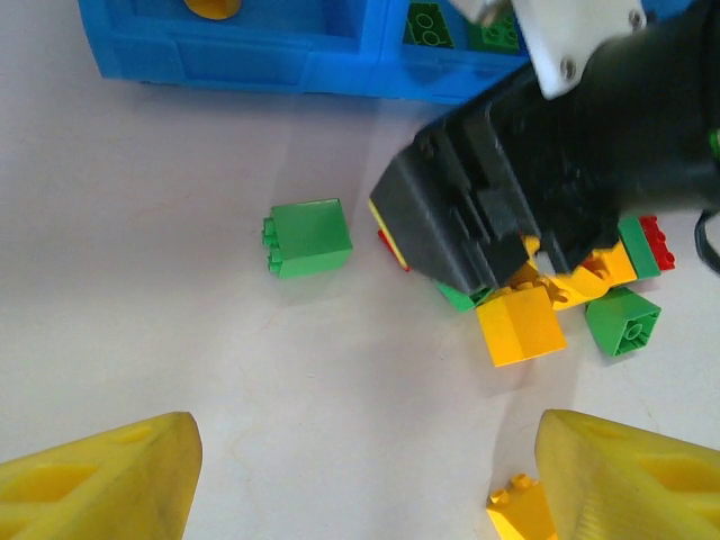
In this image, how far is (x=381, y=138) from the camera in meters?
0.307

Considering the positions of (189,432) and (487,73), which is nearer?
(189,432)

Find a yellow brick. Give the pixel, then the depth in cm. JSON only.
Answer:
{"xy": [520, 509], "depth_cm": 23.2}

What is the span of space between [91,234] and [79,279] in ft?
0.084

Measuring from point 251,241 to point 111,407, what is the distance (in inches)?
4.36

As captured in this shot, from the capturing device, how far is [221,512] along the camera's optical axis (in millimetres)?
210

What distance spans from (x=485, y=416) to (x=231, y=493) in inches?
5.75

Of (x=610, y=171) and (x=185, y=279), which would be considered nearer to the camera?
(x=610, y=171)

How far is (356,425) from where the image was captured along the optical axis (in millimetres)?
240

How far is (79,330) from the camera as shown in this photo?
0.720 ft

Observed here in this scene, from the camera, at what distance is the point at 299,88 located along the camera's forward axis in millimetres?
271

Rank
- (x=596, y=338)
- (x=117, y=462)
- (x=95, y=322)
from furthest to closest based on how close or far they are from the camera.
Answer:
(x=596, y=338) → (x=95, y=322) → (x=117, y=462)

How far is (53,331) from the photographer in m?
0.216

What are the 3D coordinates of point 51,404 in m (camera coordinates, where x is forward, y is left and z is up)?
(0.206, 0.146, -0.064)

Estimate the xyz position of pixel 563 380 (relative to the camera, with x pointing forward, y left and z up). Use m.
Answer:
(0.282, -0.130, -0.071)

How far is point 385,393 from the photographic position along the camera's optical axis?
0.818ft

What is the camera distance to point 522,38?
0.346 metres

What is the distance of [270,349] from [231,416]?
39 millimetres
